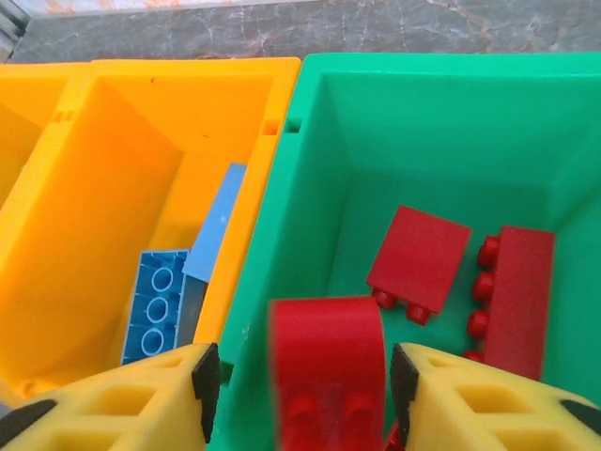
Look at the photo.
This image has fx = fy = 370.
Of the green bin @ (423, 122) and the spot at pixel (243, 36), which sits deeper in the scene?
the spot at pixel (243, 36)

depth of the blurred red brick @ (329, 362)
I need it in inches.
3.4 inches

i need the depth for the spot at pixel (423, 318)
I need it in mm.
147 millimetres

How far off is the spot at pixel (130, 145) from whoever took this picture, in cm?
21.0 centimetres

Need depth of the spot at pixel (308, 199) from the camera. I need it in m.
0.147 metres

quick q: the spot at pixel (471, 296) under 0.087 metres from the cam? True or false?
false

